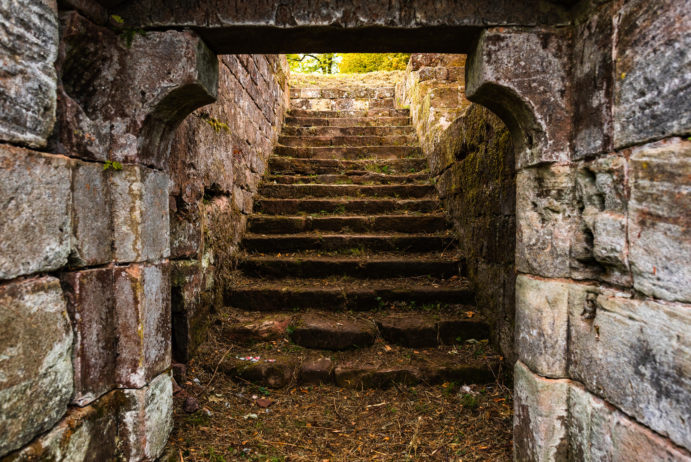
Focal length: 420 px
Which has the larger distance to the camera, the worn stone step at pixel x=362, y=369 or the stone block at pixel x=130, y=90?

the worn stone step

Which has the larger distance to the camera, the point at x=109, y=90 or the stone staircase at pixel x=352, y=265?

the stone staircase at pixel x=352, y=265

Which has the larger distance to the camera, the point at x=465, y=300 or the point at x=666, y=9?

the point at x=465, y=300

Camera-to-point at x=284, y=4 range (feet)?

5.9 feet

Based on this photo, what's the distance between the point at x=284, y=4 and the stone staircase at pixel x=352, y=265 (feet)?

6.5 feet

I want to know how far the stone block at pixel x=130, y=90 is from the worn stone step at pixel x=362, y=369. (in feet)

6.3 feet

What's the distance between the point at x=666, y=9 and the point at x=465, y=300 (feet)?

6.7 feet

